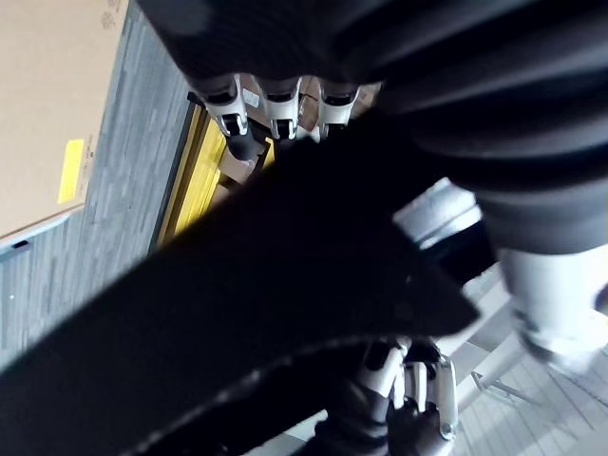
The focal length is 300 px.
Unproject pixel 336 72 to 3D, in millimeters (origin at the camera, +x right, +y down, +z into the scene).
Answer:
(5, -36, 61)

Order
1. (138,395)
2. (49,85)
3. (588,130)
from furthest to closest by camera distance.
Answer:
(49,85)
(138,395)
(588,130)

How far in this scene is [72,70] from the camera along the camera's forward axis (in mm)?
359

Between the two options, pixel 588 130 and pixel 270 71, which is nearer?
pixel 588 130

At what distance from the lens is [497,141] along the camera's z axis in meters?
0.050

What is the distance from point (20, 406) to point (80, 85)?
1.422 feet

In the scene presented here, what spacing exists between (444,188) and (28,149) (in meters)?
0.469

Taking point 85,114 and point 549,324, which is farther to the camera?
point 85,114

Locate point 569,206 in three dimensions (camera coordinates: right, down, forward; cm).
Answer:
(6.5, -1.0, 7.5)

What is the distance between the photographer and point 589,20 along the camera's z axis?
0.127ft

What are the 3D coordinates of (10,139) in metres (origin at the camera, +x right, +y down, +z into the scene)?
(-0.326, -0.117, 0.320)

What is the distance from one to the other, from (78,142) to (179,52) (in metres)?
0.509

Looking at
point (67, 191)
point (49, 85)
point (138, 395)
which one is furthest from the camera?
point (67, 191)

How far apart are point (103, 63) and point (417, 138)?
0.511m

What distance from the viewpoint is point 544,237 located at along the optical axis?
0.285 feet

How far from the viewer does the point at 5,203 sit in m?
0.363

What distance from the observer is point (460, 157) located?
2.39 inches

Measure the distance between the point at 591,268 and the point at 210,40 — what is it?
128 mm

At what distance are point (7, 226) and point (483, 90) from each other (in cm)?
55.0

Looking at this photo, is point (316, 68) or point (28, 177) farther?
point (28, 177)

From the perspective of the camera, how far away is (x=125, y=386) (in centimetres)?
10.6

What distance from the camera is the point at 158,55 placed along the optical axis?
3.601ft

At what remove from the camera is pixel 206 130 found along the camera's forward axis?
145.5cm
